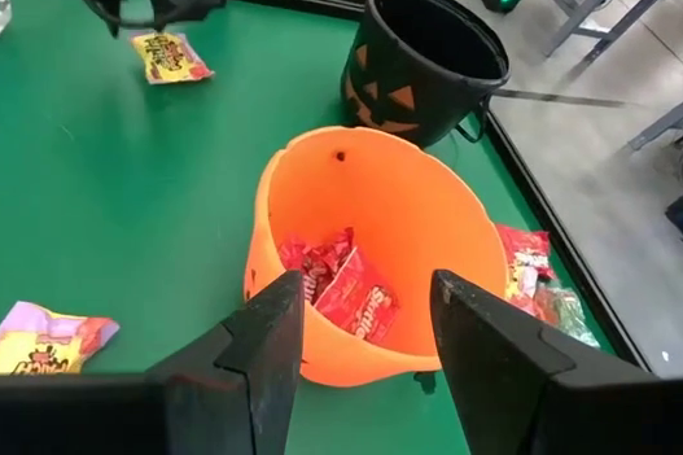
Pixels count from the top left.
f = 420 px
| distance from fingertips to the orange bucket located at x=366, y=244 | 27.1 cm |
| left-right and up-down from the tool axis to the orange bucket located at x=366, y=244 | right by 2.2 cm / down by 9.7 cm |
